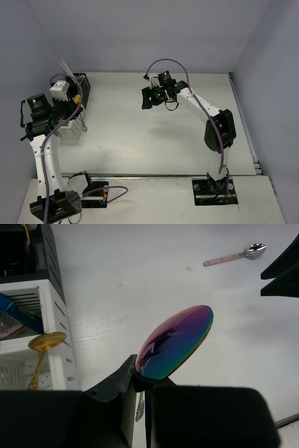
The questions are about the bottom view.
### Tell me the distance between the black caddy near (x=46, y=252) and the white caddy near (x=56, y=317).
111 mm.

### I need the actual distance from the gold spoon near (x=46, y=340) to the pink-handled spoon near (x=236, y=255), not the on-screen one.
545 mm.

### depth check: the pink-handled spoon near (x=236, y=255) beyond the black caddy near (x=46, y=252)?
Yes.

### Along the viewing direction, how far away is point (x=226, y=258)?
521 mm.

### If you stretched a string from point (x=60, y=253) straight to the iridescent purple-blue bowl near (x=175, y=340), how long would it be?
435 mm.

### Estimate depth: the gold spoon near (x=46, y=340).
248 mm.

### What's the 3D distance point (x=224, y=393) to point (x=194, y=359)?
423 mm.

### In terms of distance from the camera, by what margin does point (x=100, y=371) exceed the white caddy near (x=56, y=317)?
106 mm.

